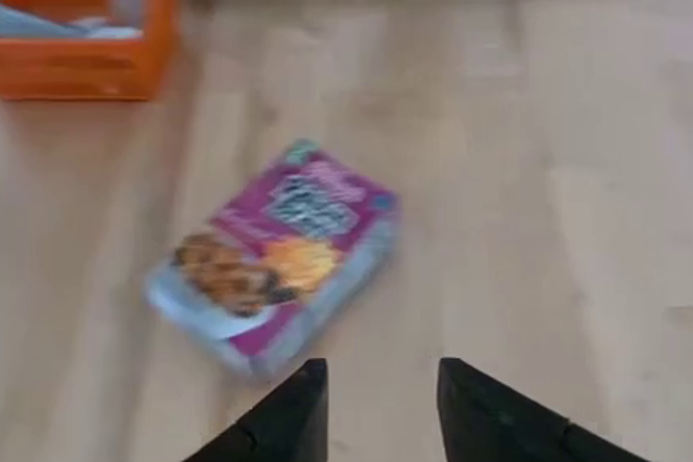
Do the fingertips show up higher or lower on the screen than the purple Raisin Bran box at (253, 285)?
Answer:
Lower.
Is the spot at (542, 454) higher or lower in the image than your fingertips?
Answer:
Lower.
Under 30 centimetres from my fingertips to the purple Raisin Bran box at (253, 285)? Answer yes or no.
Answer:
Yes.
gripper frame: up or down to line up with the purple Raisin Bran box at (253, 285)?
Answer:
Down.
